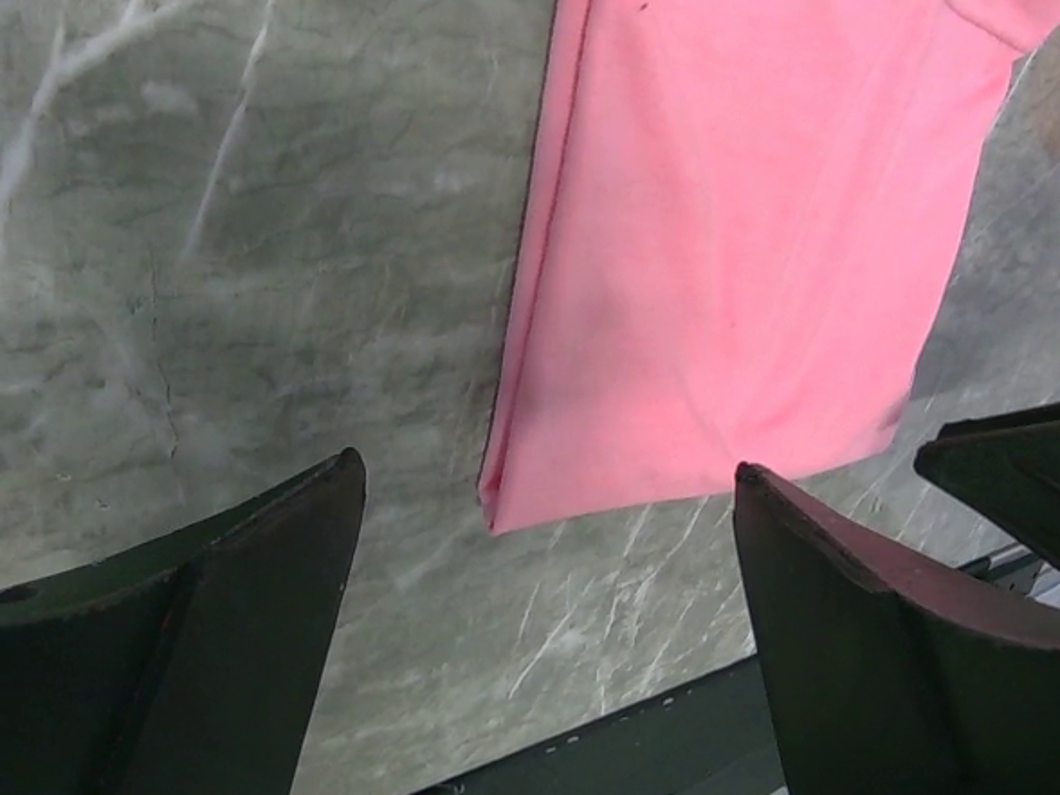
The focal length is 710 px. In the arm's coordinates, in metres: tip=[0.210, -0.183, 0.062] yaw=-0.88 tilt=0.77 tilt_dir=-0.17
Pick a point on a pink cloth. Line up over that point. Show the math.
Pink cloth: at (763, 132)
Where the gripper would land: (433, 389)
Offset right in the image ≈ 0.113 m
Offset up in the image ≈ 0.063 m
Image right, in the arm's axes = (cos(yaw), sin(yaw)) = (cos(-0.88), sin(-0.88)) = (0.637, -0.771)
Image up, in the arm's axes = (-sin(yaw), cos(yaw)) = (0.771, 0.637)
Move = offset right × image right + offset up × image up = 0.113 × (0.637, -0.771) + 0.063 × (0.771, 0.637) = (0.121, -0.047) m
New position = tip + move = (0.210, -0.183) + (0.121, -0.047) = (0.331, -0.230) m
Distance to move = √(0.121² + (-0.047)²) = 0.130 m
Lined up before the move (within 0.02 m)? 0.130 ≥ 0.02, so no
